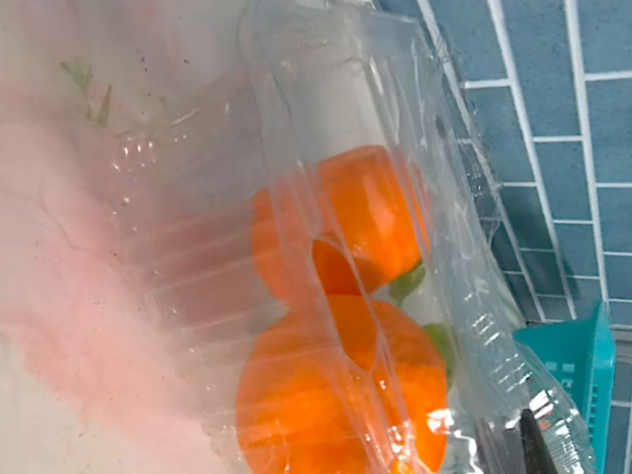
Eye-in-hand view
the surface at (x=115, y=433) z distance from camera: 18.9 centimetres
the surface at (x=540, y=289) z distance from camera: 72.0 centimetres
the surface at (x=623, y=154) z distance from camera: 44.9 centimetres
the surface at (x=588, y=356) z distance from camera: 43.4 centimetres
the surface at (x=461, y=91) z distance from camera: 43.8 centimetres
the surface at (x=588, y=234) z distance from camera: 56.7 centimetres
